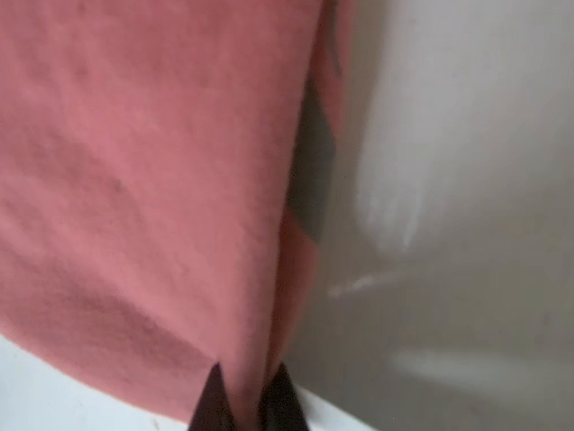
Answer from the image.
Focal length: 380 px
Input: Depth reading at the surface at (x=320, y=393)?
Output: around 4.1 inches
Input: I need the actual distance from the surface at (x=24, y=128) to the surface at (x=341, y=245), not the on-screen one.
Output: around 2.9 inches
Input: Find the distance between the surface at (x=464, y=383) and the camera.
Output: around 3.3 inches
Input: Where along the depth axis is the surface at (x=341, y=245), counting from the camera?
Output: around 3.3 inches
Input: Relative to the camera, is the surface at (x=326, y=235) farther off than the surface at (x=113, y=47)?
Output: yep
